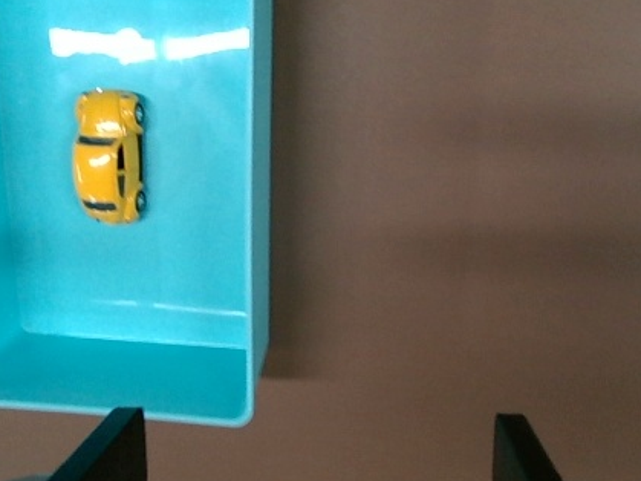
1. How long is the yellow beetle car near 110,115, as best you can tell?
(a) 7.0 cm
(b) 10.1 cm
(b) 10.1 cm
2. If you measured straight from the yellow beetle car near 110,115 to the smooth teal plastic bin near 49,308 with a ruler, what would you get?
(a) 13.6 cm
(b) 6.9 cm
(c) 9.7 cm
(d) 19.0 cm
(d) 19.0 cm
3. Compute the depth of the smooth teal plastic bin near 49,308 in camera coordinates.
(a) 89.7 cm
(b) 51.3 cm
(b) 51.3 cm
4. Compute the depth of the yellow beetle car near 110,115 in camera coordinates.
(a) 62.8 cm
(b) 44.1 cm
(b) 44.1 cm
